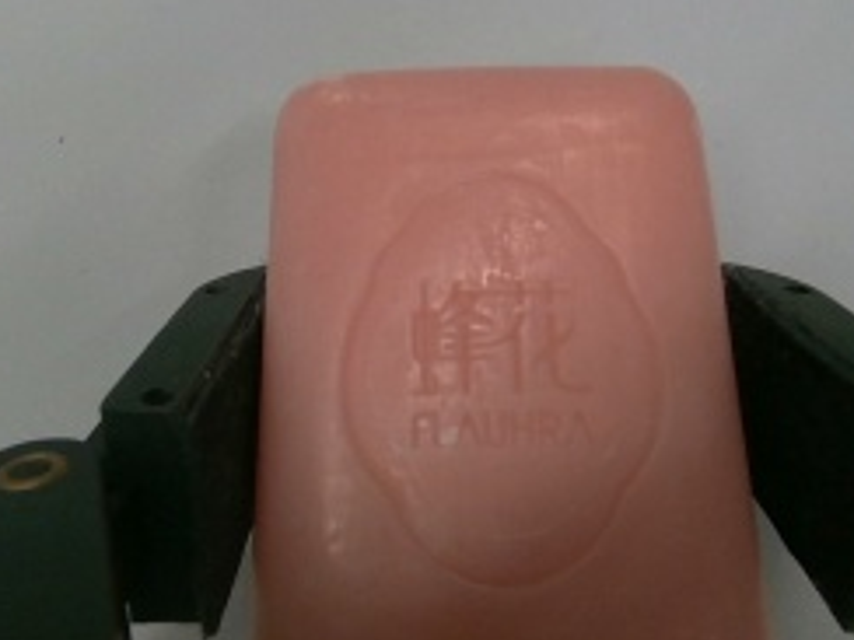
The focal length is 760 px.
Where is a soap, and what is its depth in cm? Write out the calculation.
Position in the image: (505, 536)
Endpoints: (264, 389), (733, 379)
Size in pixels = sqrt((733 - 264)^2 + (389 - 379)^2) = 469 px
Actual size ≈ 5.0 cm
Depth = focal length * actual size / size in pixels = 760 * 5.0 / 469 = 8.1 cm
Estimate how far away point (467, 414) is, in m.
0.077
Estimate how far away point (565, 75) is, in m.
0.088
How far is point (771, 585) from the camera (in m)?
0.093
